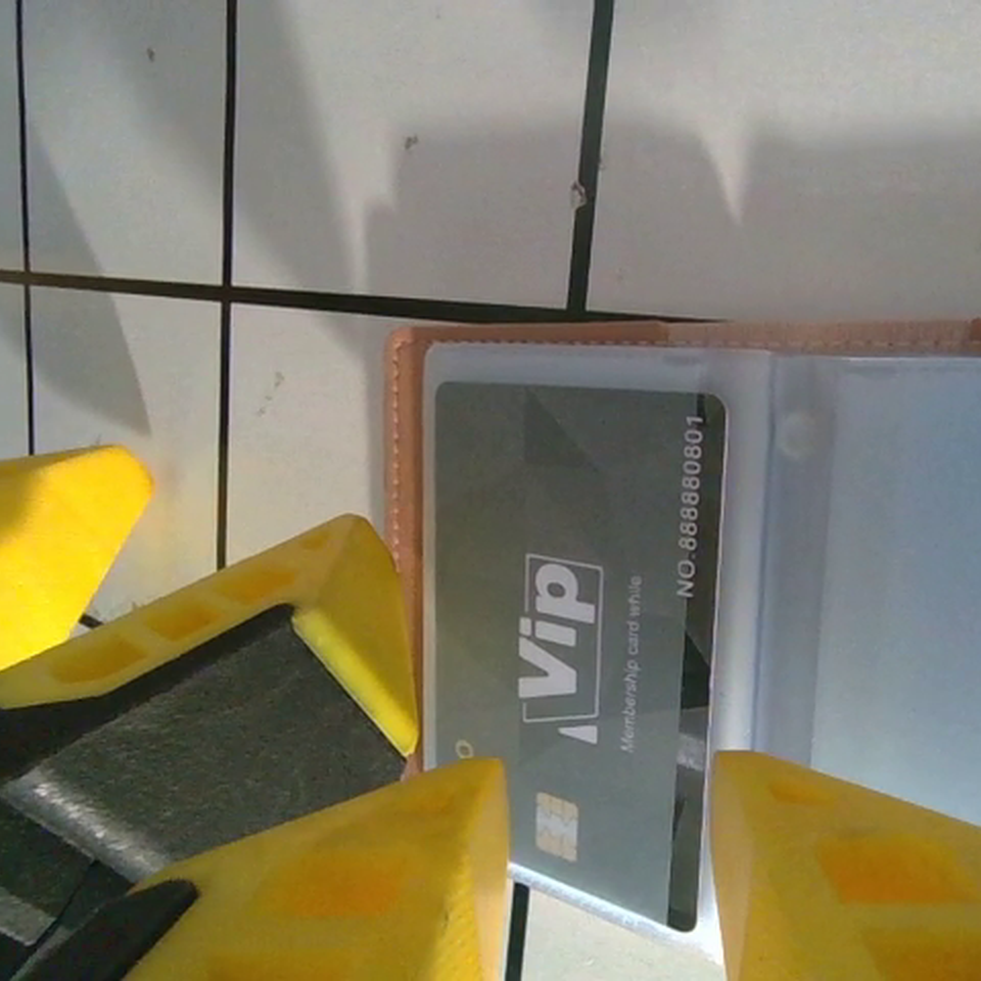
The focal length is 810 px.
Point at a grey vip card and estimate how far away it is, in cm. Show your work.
Location: (577, 495)
Opposite edges: (558, 880), (581, 390)
Span in pixels = sqrt((581 - 558)^2 + (880 - 390)^2) = 491 px
Actual span ≈ 8.5 cm
Depth = focal length * actual span / span in pixels = 810 * 8.5 / 491 = 14.0 cm
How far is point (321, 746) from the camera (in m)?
0.11
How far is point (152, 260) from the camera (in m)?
0.21
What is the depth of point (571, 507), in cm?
12.9
